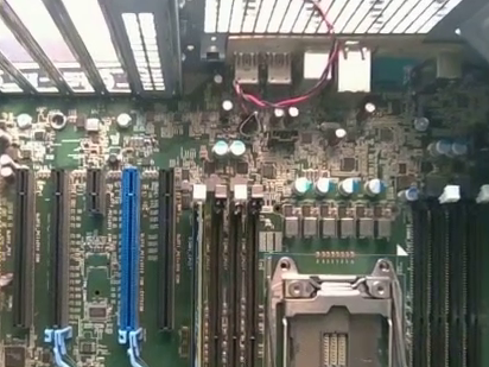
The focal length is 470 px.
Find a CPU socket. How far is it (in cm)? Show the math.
Position in the image: (337, 348)
Endpoints: (266, 347), (405, 350)
Size in the image = √((405 - 266)² + (350 - 347)²) = 139 px
True size ≈ 8.0 cm
Distance = focal length × true size / size in the image = 470 × 8.0 / 139 = 27.1 cm
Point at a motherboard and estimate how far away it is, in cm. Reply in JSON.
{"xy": [202, 260], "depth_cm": 26.9}
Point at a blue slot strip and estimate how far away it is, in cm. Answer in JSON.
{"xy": [131, 334], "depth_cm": 25.7}
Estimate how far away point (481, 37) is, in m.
0.213
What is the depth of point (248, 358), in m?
0.267
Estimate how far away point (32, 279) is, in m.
0.271
